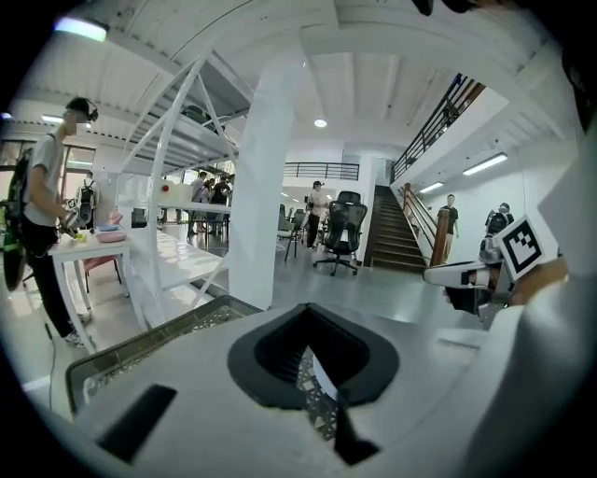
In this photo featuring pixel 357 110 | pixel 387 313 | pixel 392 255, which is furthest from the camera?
pixel 357 110

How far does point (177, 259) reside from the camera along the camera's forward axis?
82.5 cm

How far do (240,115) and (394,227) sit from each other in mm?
3834

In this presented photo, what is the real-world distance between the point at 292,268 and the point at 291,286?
53.0 centimetres

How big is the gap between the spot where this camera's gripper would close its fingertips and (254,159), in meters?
0.849

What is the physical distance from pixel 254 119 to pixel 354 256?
275.5 cm

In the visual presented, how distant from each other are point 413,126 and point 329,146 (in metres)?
3.852

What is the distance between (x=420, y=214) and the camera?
285.0 centimetres

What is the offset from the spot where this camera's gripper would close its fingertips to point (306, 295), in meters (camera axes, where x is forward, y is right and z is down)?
(1.203, 0.025, 0.528)

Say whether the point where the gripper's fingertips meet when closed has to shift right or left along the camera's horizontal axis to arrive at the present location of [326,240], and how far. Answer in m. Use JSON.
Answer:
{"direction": "right", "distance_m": 0.327}

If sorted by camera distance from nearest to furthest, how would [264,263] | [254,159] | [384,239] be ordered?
[254,159], [264,263], [384,239]

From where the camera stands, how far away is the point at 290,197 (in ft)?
21.047

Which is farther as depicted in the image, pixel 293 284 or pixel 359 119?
pixel 359 119

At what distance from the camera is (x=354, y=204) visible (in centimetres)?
173.1

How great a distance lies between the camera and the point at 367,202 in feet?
7.557

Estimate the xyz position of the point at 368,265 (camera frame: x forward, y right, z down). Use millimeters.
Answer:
(2384, 1194, 535)

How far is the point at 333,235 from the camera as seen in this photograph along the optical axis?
6.200 ft

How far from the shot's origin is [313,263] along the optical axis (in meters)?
2.160

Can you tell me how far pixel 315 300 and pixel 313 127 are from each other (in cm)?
672.0

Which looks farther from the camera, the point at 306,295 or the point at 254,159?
the point at 306,295

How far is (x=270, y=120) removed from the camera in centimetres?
69.3

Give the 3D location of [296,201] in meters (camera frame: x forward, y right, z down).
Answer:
(6.397, -0.320, -1.630)

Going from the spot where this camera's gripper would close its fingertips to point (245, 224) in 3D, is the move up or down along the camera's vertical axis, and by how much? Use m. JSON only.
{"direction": "up", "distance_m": 0.121}

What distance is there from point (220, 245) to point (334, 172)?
5393mm

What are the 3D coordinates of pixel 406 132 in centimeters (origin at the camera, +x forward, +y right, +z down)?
(430.2, 435.0, -440.2)

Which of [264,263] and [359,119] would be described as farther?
[359,119]

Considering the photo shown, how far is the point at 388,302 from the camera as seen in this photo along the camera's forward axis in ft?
4.301
